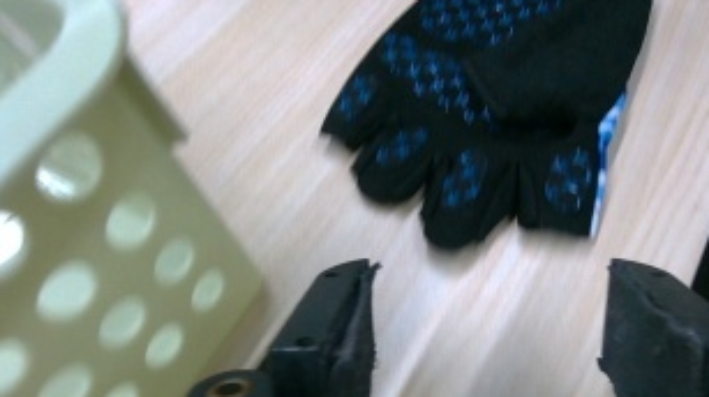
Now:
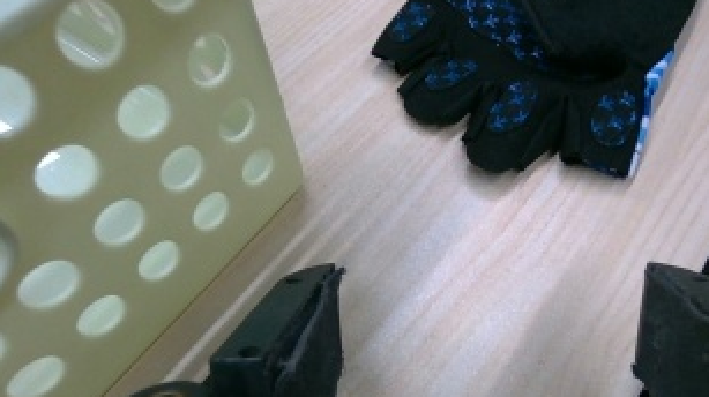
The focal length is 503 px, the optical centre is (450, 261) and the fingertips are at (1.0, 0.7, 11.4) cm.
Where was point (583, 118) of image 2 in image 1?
[536, 184]
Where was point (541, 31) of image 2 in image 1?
[486, 95]
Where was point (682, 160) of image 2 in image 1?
[645, 209]
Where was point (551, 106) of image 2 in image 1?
[503, 174]
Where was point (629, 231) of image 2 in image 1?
[596, 297]
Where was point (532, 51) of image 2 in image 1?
[482, 111]
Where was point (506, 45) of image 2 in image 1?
[455, 109]
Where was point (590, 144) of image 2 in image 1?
[546, 210]
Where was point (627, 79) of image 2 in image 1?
[578, 136]
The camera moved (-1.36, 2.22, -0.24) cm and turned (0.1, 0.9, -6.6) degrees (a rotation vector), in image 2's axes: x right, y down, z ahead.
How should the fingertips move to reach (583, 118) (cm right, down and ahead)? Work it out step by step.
In image 1: (536, 184)
Lens distortion: small
Corrected for the turn = (536, 184) rotated by (-0.1, -0.9, 6.6) degrees = (536, 195)
Shift in y = 195 − 118 = 77 px
Pixels from centre = 195 − 261 = -66 px
Depth = (focal length × move down − pixels from centre × move ahead) ÷ shift = (503 × 2.22 − (-66) × (-0.24)) ÷ 77 = (1116.66 − 15.84) ÷ 77 = 1100.82 ÷ 77 = 14.3 cm
Right of the camera = (x − centre x) × depth ÷ focal length = (583 − 450) × 14.3 ÷ 503 = 3.8 cm
Down from the camera = (y − centre y) × depth ÷ focal length = (118 − 261) × 14.3 ÷ 503 = -4.1 cm
From the fingertips = (right, down, depth) − fingertips = (3.8, -4.1, 14.3) − (1.0, 0.7, 11.4) = (2.8, -4.8, 2.9) cm
If I closed now, would that point be between the fingertips? no
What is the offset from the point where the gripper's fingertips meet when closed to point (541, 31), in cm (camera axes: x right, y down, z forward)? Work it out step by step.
In image 1: (486, 95)
Lens distortion: small
Corrected for the turn = (486, 95) rotated by (-0.1, -0.9, 6.6) degrees = (497, 101)
Shift in y = 101 − 31 = 70 px
Pixels from centre = 101 − 261 = -160 px
Depth = (focal length × move down − pixels from centre × move ahead) ÷ shift = (503 × 2.22 − (-160) × (-0.24)) ÷ 70 = (1116.66 − 38.4) ÷ 70 = 1078.26 ÷ 70 = 15.4 cm
Right of the camera = (x − centre x) × depth ÷ focal length = (541 − 450) × 15.4 ÷ 503 = 2.8 cm
Down from the camera = (y − centre y) × depth ÷ focal length = (31 − 261) × 15.4 ÷ 503 = -7.0 cm
From the fingertips = (right, down, depth) − fingertips = (2.8, -7.0, 15.4) − (1.0, 0.7, 11.4) = (1.8, -7.7, 4.0) cm
If I closed now, would that point be between the fingertips? no
